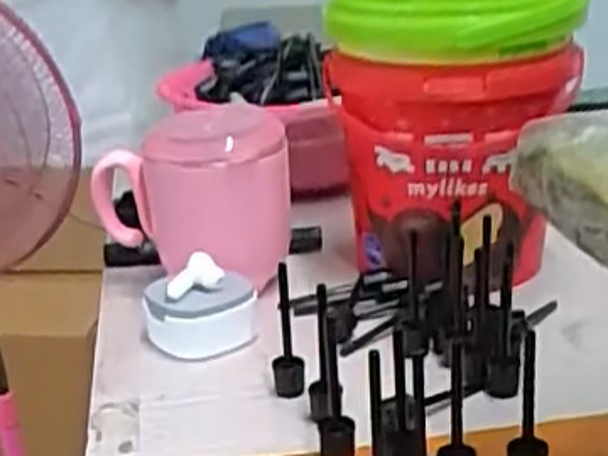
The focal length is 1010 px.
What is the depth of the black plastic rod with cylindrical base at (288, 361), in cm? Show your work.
Edge pixels: (282, 261), (289, 399)
Real size ~ 6.2 cm
Size in the image = sqrt((289 - 282)**2 + (399 - 261)**2) = 138 px
Depth = focal length * real size / size in the image = 1010 * 6.2 / 138 = 45.4 cm
